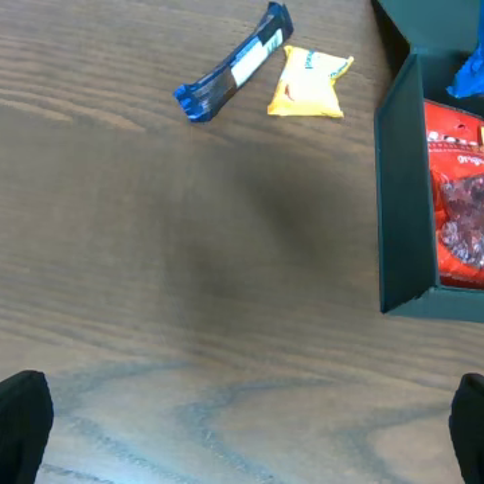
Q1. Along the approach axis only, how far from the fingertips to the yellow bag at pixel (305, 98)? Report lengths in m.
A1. 0.309 m ahead.

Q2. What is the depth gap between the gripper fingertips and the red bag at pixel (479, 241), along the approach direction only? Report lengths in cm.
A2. Still 21.1 cm.

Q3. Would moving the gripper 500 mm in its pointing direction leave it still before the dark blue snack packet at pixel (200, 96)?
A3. No

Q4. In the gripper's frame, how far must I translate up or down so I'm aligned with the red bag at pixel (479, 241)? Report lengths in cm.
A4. It's 6.5 cm down.

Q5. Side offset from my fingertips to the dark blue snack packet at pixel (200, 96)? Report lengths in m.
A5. Should be 0.039 m left.

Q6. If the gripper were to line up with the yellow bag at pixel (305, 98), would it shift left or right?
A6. Should be right.

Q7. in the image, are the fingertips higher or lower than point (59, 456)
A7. The fingertips are higher in the image.

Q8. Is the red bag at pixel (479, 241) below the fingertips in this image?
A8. No.

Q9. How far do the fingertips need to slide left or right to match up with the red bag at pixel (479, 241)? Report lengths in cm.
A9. It's 16.6 cm right.

